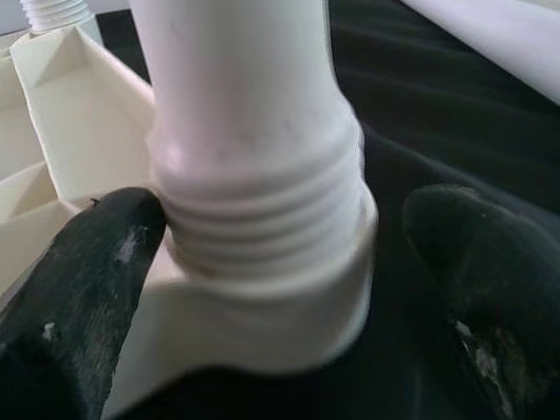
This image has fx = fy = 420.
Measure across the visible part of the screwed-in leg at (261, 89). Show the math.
Actual size ≈ 3.4 cm
Edge pixels: (157, 108), (332, 77)
Apparent size = sqrt((332 - 157)^2 + (108 - 77)^2) = 178 px
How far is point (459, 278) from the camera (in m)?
0.08
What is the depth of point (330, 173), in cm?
8.0
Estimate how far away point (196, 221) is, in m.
0.08
